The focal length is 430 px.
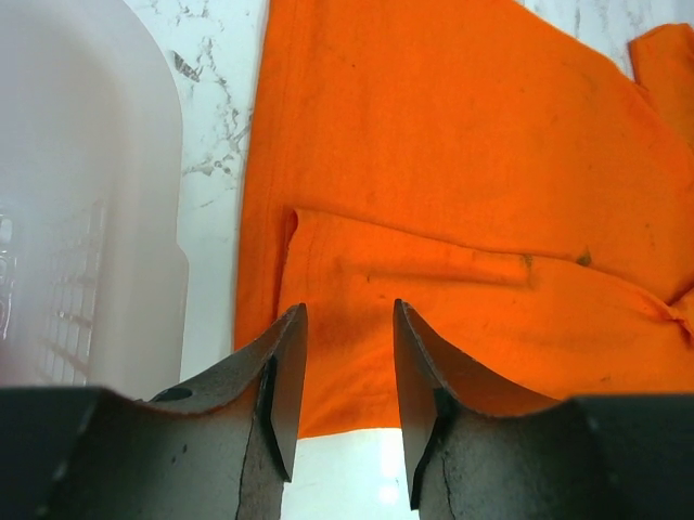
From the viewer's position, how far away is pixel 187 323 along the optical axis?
0.638ft

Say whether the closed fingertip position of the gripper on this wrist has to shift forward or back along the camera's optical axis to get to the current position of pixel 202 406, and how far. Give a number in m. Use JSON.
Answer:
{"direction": "back", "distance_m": 0.084}

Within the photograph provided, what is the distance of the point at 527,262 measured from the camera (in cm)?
30.2

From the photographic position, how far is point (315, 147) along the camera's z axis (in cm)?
22.8

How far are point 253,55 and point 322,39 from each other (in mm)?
42

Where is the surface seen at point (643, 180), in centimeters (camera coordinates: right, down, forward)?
(27.2, -7.6, 39.3)

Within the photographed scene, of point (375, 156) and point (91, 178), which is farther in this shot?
point (375, 156)

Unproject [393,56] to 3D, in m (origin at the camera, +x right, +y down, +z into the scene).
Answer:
(0.025, -0.126, 0.260)

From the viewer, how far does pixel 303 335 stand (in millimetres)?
130

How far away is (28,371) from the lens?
0.531 ft

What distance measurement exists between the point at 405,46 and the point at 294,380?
230mm

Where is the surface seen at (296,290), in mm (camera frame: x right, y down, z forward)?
(-29, 15, 216)

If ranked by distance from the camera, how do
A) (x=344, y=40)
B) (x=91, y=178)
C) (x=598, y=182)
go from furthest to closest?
1. (x=598, y=182)
2. (x=344, y=40)
3. (x=91, y=178)

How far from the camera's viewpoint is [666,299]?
0.403 m

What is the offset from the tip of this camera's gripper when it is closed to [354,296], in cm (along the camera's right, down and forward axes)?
(0.2, 0.0, 8.3)

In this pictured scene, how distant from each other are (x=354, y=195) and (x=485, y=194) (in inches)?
4.11

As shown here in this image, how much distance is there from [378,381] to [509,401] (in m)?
0.177

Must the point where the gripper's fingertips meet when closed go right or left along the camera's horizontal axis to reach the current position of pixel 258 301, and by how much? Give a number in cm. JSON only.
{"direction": "left", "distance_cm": 4.4}

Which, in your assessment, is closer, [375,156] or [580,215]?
[375,156]

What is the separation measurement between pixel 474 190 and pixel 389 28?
0.115 m

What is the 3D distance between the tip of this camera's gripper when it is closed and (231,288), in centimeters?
8.1

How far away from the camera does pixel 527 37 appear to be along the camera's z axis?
1.069ft

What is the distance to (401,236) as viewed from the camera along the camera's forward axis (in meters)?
0.251

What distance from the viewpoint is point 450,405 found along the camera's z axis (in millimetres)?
67

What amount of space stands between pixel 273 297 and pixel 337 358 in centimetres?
4.8

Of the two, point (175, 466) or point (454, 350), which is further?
point (454, 350)

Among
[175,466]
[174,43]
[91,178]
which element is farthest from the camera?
[174,43]
